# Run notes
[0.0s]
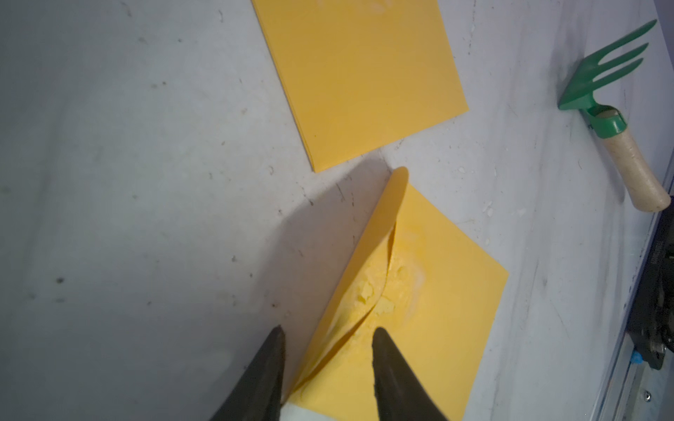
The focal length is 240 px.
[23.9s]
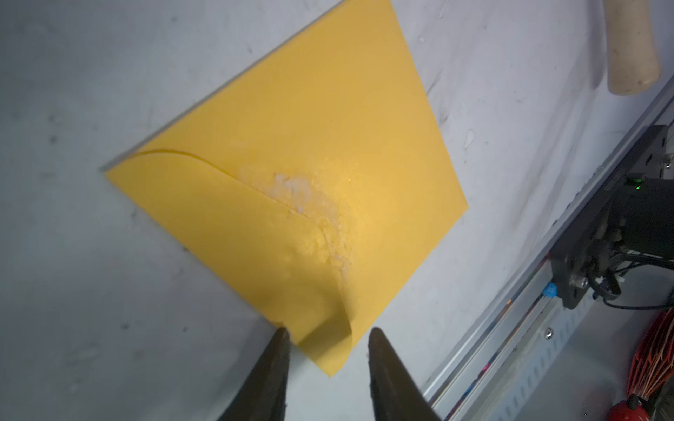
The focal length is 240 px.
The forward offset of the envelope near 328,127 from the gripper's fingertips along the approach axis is 3 cm.
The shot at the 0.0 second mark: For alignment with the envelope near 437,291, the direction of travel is right.
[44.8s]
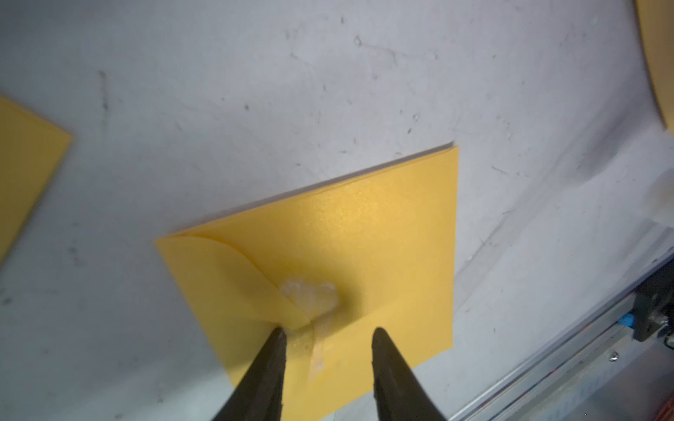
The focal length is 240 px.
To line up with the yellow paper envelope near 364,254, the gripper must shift right.
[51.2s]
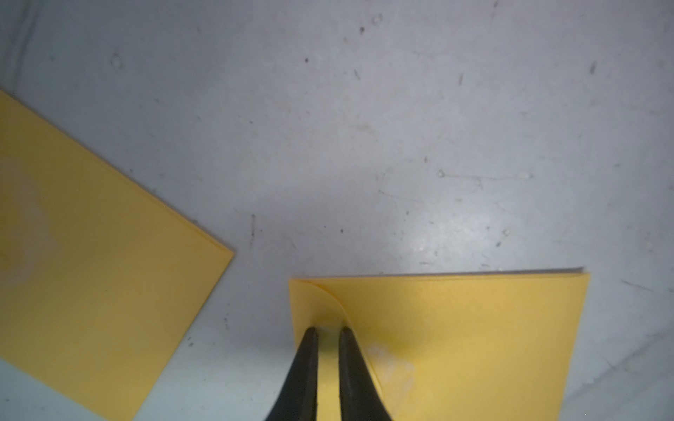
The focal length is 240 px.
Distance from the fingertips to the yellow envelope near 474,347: 6 cm.
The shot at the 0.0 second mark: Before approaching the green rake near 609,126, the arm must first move 24 cm to the right and 5 cm up.
